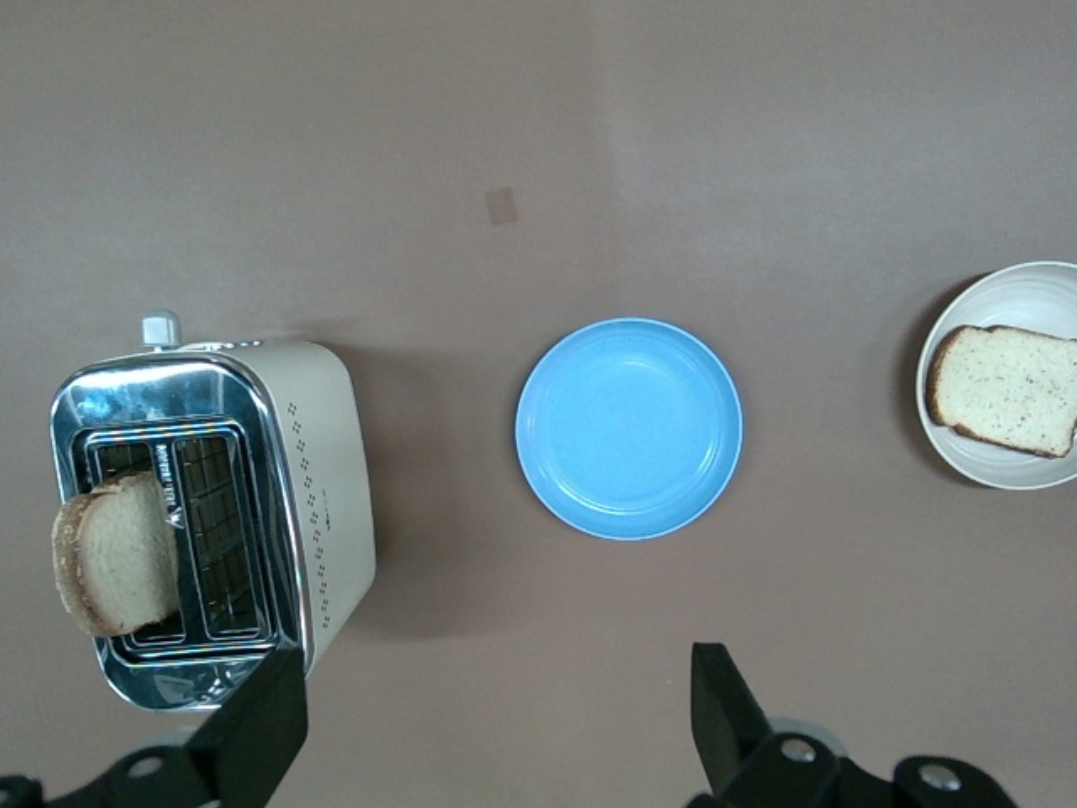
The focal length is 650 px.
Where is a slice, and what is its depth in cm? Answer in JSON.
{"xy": [113, 546], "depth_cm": 40.6}
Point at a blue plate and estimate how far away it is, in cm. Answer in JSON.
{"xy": [630, 421], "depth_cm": 58.7}
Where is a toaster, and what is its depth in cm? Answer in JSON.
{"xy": [244, 428], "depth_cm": 41.7}
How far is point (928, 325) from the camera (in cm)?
57.8
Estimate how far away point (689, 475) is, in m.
0.591
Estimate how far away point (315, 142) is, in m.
0.565
